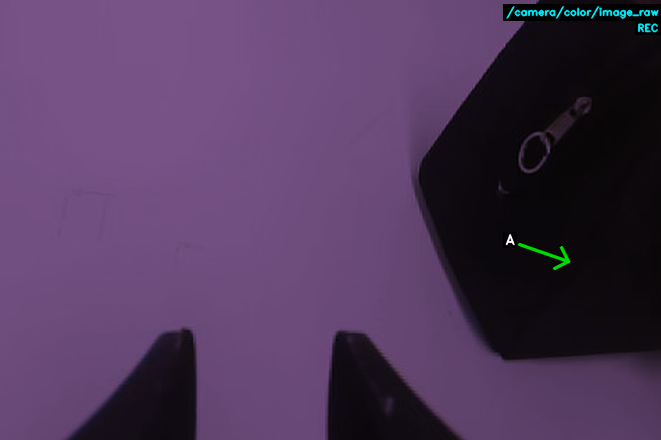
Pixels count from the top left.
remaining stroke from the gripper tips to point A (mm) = 229
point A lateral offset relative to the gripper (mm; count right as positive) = 163
